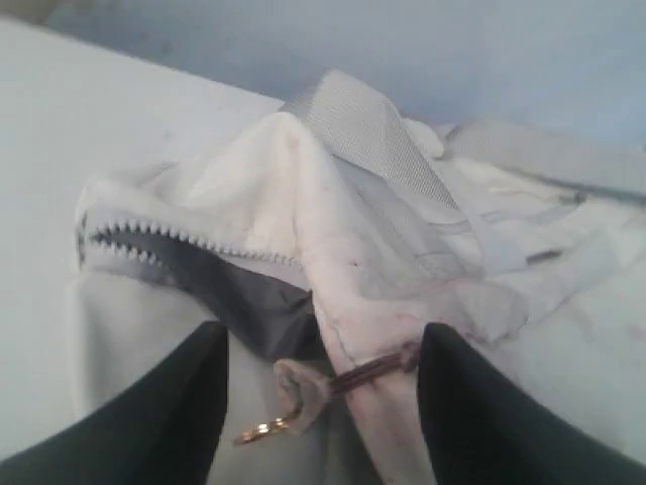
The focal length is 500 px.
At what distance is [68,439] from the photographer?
69 mm

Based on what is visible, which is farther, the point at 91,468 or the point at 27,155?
the point at 27,155

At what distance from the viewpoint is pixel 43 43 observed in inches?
9.73

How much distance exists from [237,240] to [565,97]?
0.446 m

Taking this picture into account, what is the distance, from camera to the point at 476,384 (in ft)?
0.289

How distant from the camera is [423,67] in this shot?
15.92 inches

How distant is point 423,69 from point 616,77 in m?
0.237

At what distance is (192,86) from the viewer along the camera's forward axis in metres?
0.293

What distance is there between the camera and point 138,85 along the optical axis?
0.269 meters

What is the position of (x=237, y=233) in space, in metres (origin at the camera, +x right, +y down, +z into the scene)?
(-0.033, 0.005, 0.196)

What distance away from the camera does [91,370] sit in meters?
0.155

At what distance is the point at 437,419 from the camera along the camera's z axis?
0.104m

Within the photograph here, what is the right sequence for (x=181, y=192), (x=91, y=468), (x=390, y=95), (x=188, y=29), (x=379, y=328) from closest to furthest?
1. (x=91, y=468)
2. (x=379, y=328)
3. (x=181, y=192)
4. (x=188, y=29)
5. (x=390, y=95)

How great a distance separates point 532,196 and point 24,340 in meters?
0.315

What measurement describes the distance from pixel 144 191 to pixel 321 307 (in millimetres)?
84

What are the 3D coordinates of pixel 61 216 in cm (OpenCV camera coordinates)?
(-10.6, -0.1, 20.4)

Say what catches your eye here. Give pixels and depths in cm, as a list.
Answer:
- zipper (167, 244): 17.7 cm

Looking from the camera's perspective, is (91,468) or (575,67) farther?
(575,67)
